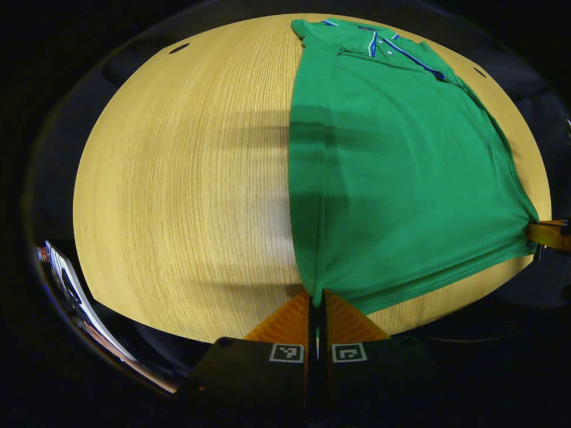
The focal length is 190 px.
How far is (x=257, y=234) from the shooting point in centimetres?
16.7

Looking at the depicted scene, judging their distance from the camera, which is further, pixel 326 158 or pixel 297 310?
pixel 326 158

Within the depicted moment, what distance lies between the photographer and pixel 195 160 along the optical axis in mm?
172

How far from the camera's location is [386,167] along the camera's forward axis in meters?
0.15

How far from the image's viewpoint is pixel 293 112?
0.533ft

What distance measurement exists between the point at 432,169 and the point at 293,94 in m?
0.17

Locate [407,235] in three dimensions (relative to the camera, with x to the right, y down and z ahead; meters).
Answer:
(0.113, 0.023, 0.150)

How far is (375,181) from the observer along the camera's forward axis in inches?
6.08

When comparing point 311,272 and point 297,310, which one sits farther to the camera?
point 311,272

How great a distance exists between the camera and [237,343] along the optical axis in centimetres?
6.9

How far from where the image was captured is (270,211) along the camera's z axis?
0.545ft

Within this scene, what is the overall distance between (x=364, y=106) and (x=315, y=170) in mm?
99

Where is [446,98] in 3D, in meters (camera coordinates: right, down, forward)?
(0.215, -0.194, 0.145)

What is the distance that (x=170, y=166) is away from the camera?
0.17 meters

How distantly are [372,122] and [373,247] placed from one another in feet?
0.46

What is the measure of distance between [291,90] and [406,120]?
5.16 inches

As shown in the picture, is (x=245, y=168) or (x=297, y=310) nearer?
(x=297, y=310)

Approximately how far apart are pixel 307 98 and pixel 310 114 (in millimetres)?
25

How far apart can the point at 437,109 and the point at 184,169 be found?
0.31 meters

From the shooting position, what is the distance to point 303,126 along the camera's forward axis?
16.1 cm

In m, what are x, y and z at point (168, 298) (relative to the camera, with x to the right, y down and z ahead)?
(-0.144, 0.109, 0.173)
